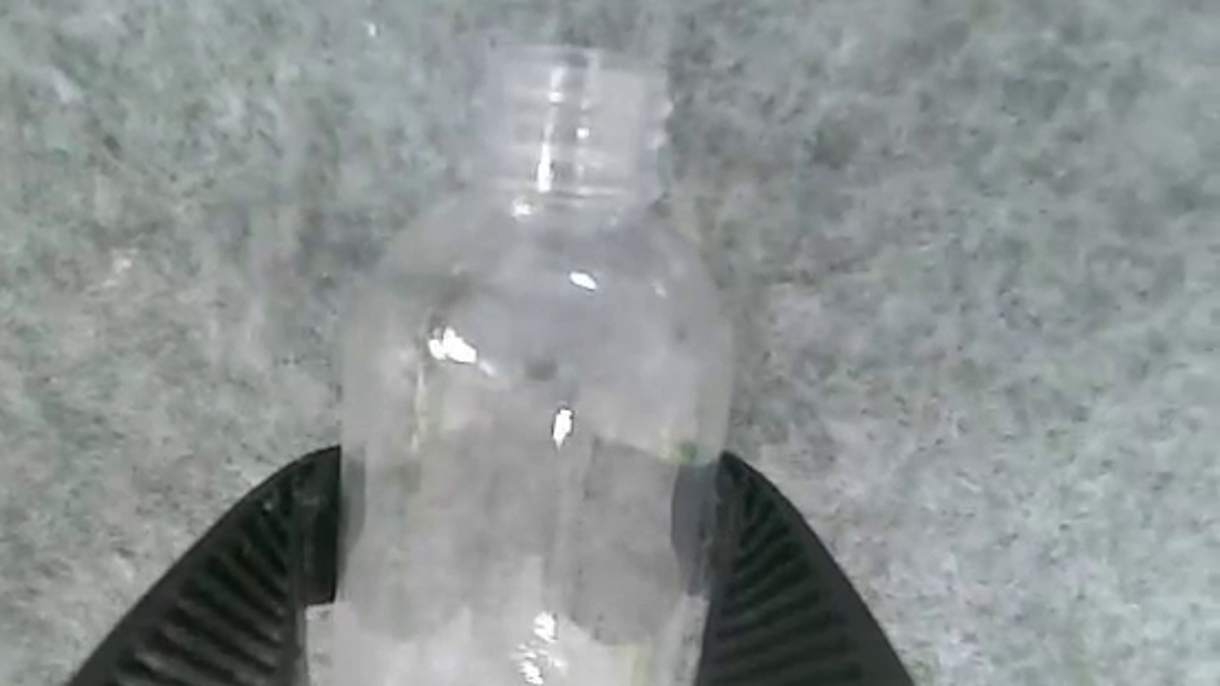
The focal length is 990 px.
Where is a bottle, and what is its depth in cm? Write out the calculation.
Pixel: (539, 338)
Endpoints: (343, 444), (715, 459)
Size in the image = sqrt((715 - 343)^2 + (459 - 444)^2) = 372 px
True size: about 4.8 cm
Distance = focal length * true size / size in the image = 990 * 4.8 / 372 = 12.8 cm
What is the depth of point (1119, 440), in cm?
13.6
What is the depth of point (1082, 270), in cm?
12.6
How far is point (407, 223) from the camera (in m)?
0.120
